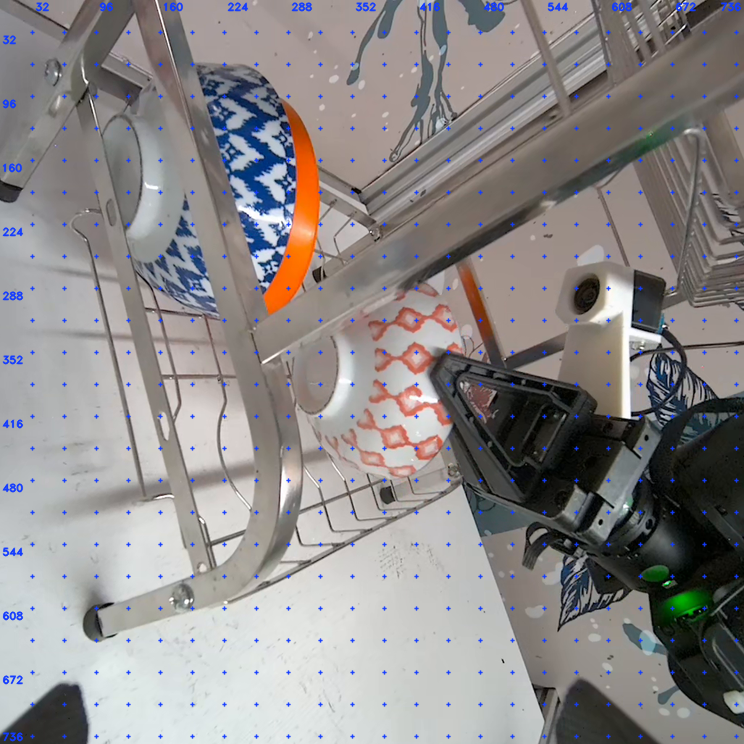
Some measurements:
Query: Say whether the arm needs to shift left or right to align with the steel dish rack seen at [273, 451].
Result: left
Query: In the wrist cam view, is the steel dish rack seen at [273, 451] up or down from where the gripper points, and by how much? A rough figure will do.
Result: up by 1 cm
